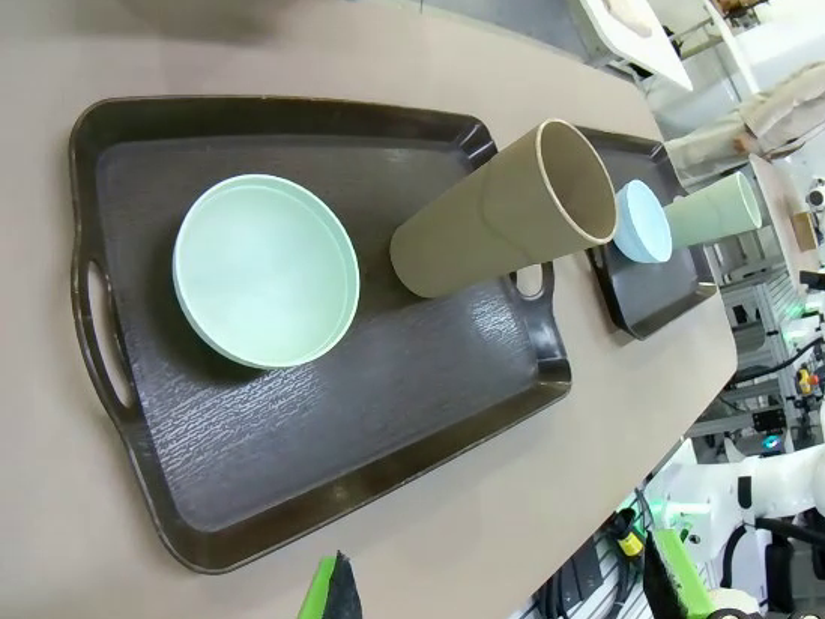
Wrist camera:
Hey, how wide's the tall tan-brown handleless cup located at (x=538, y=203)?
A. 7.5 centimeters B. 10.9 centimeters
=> A
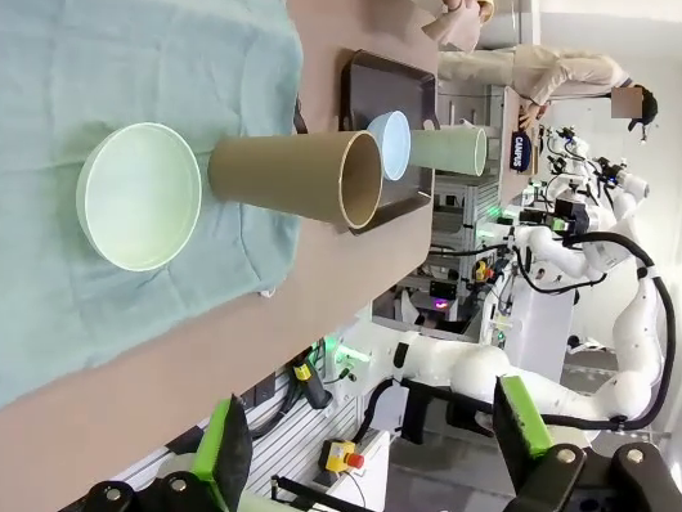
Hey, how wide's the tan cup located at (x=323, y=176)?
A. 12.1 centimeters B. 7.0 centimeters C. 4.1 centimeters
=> B
